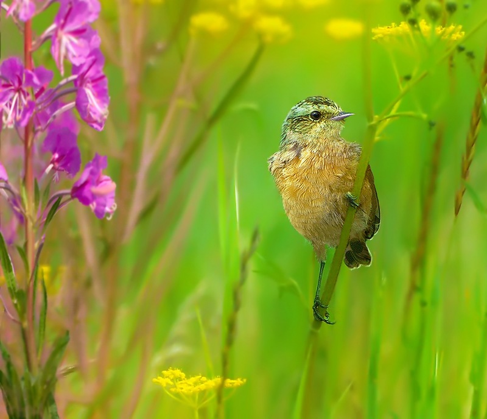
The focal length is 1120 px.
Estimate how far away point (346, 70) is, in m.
0.783
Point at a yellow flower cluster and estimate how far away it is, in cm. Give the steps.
Location: (192, 383)
Edges: (152, 380), (242, 384)
Span in pixels = √((242 - 152)² + (384 - 380)²) = 90 px
True span ≈ 4.7 cm
Depth = focal length · true span / span in pixels = 1120 · 4.7 / 90 = 58.5 cm
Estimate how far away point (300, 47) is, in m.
0.798
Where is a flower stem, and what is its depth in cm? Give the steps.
Location: (30, 215)
Edges: (27, 22), (35, 373)
Span in pixels = √((35 - 27)² + (373 - 22)²) = 351 px
True span ≈ 16.2 cm
Depth = focal length · true span / span in pixels = 1120 · 16.2 / 351 = 51.7 cm
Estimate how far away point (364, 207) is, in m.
0.584
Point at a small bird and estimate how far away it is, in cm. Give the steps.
Location: (324, 184)
Edges: (304, 100), (328, 321)
Span in pixels = √((328 - 304)² + (321 - 100)²) = 222 px
True span ≈ 11.7 cm
Depth = focal length · true span / span in pixels = 1120 · 11.7 / 222 = 59.0 cm
